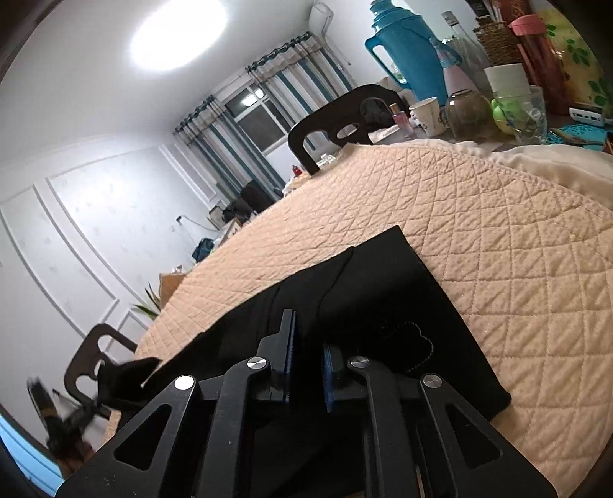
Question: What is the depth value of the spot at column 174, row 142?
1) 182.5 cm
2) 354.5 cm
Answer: 2

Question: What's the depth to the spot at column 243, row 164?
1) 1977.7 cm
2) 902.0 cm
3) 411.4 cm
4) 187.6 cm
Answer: 3

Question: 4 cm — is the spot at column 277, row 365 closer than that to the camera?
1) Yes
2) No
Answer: 2

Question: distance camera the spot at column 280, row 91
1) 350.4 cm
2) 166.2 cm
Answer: 1

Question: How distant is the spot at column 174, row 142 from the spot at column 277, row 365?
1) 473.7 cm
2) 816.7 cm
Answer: 1

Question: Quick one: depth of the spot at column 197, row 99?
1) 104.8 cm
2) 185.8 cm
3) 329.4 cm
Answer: 3

